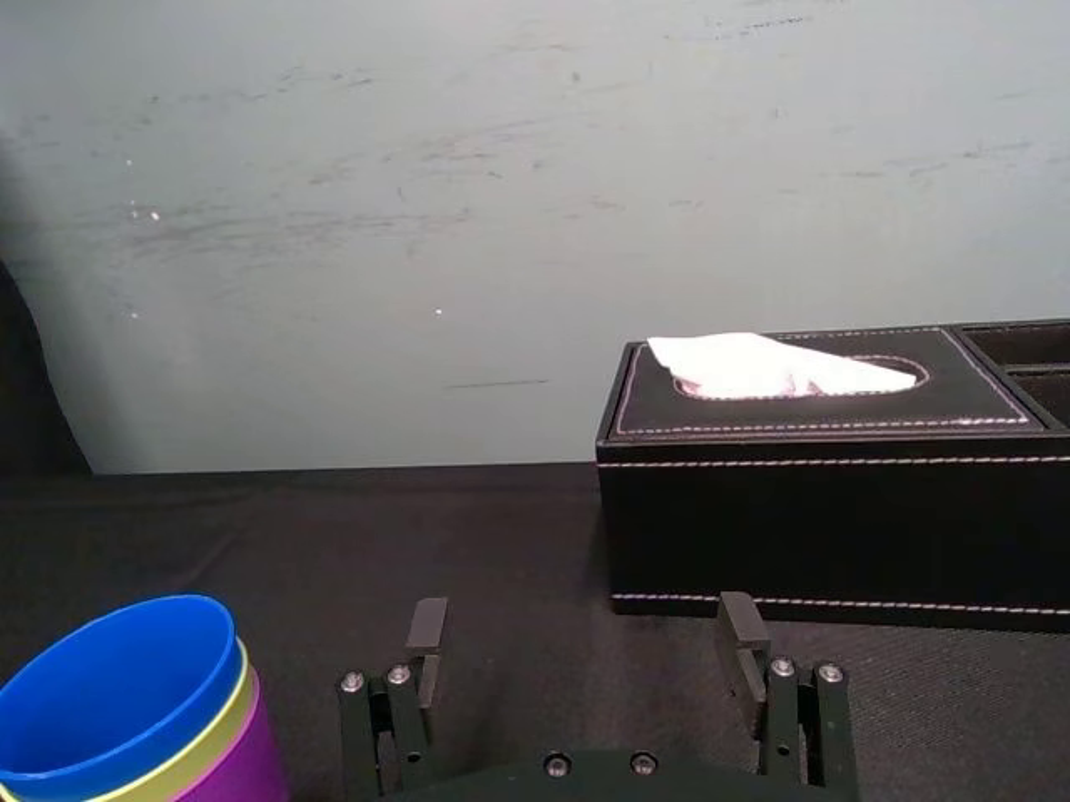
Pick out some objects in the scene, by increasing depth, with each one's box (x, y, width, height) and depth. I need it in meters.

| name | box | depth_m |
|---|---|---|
| yellow cup | [0, 640, 254, 162] | 0.167 |
| blue cup | [0, 595, 242, 207] | 0.206 |
| black leather tissue box | [597, 321, 473, 311] | 0.258 |
| white tissue | [649, 332, 267, 67] | 0.311 |

